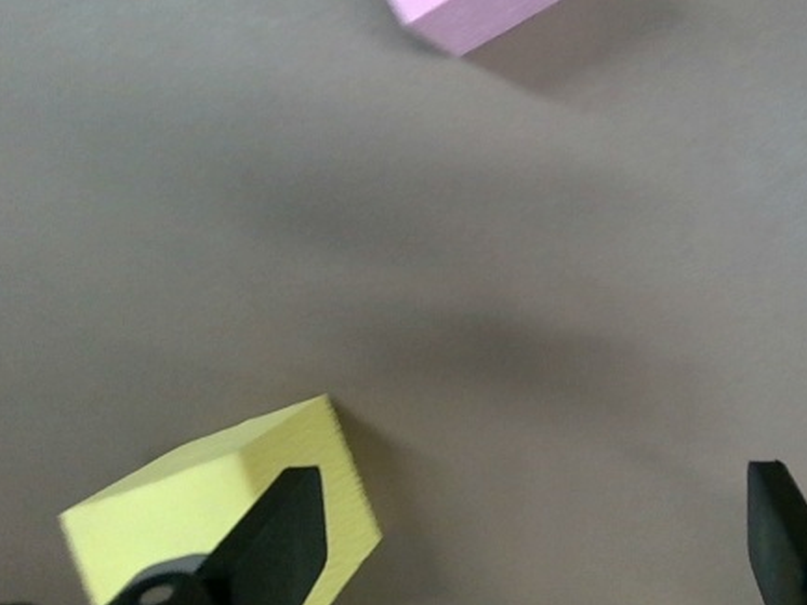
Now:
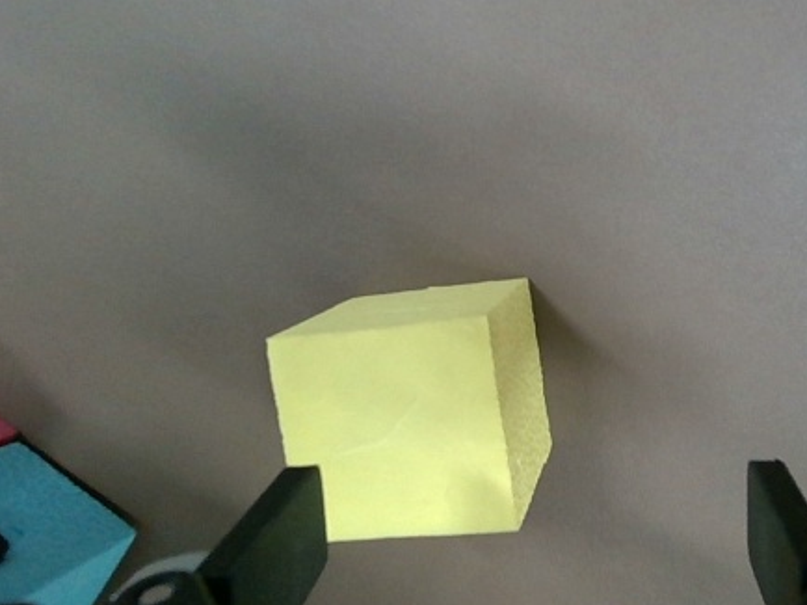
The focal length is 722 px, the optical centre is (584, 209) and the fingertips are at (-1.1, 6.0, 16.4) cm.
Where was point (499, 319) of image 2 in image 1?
[264, 447]
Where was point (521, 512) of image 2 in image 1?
out of view
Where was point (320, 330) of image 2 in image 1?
[108, 494]
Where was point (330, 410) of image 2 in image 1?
[123, 565]
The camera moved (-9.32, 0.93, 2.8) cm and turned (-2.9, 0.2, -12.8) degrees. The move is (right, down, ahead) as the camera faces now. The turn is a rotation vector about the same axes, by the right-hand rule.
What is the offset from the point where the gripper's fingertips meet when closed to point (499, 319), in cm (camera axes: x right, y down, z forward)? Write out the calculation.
In image 1: (264, 447)
Lens distortion: small
Without the rotation = (264, 447) rotated by (2.9, -0.2, 12.8) degrees = (225, 332)
Shift in x = 225 - 499 = -274 px
Pixels from centre = 225 - 584 = -359 px
Depth = (focal length * move right - pixels from centre * move ahead) / shift = (722 * (-9.32) - (-359) * 2.8) / (-274) = (-6729.04 - (-1005.2)) / (-274) = -5723.84 / (-274) = 20.9 cm
Right of the camera = (x - centre x) * depth / focal length = (499 - 584) * 20.9 / 722 = -2.5 cm
Down from the camera = (y - centre y) * depth / focal length = (319 - 209) * 20.9 / 722 = 3.2 cm
From the fingertips = (right, down, depth) - fingertips = (-2.5, 3.2, 20.9) - (-1.1, 6.0, 16.4) = (-1.4, -2.8, 4.5) cm
Would closing now pinch that exact spot? no
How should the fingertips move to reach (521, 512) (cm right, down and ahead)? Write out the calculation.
In image 1: out of view, so can't triangulate
Estimated depth ~ 19.9 cm
Right of the camera = (x - centre x) * depth / focal length = (521 - 584) * 19.9 / 722 = -1.7 cm
Down from the camera = (y - centre y) * depth / focal length = (512 - 209) * 19.9 / 722 = 8.4 cm
From the fingertips = (right, down, depth) - fingertips = (-1.7, 8.4, 19.9) - (-1.1, 6.0, 16.4) = (-0.6, 2.4, 3.5) cm
Would closing now pinch that exact spot? no
